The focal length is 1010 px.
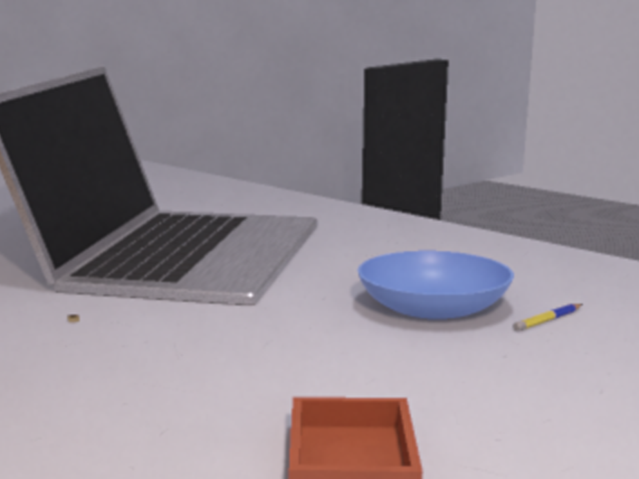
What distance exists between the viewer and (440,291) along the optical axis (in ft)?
3.129

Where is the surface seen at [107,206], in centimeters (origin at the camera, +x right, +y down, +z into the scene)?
(-23.5, -3.7, 110.7)

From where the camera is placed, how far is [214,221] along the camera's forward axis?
3.873ft

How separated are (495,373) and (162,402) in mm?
254

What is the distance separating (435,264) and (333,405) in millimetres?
331

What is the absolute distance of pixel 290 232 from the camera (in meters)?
1.135

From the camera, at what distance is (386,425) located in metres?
0.672

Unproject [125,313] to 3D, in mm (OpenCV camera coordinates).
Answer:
(-176, 67, 900)

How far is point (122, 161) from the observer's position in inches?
46.32

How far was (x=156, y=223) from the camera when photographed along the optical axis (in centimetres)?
117.2

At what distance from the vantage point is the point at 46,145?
3.327 ft

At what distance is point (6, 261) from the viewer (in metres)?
1.064

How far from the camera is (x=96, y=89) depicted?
1167mm

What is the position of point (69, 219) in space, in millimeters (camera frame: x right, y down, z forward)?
(-256, -21, 1016)
